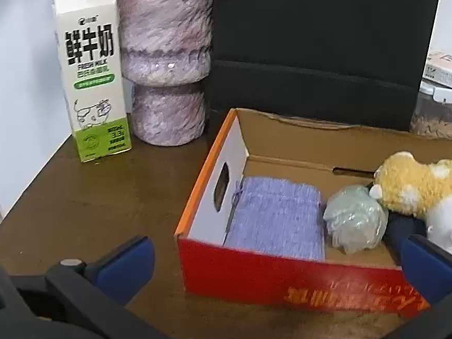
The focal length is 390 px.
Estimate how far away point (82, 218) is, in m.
0.371
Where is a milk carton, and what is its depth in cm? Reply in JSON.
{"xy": [91, 67], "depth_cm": 40.6}
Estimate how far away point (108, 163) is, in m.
0.458
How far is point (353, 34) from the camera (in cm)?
42.3
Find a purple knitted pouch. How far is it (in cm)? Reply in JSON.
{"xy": [275, 218], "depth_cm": 38.7}
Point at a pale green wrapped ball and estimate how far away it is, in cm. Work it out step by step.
Pixel: (356, 220)
Opposite edges: (348, 186), (364, 250)
Apparent span = √((364 - 348)² + (250 - 186)²) = 66 px
True span ≈ 6.3 cm
Distance = focal length × true span / apparent span = 390 × 6.3 / 66 = 37.2 cm
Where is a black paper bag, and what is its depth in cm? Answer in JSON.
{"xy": [327, 5], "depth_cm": 41.0}
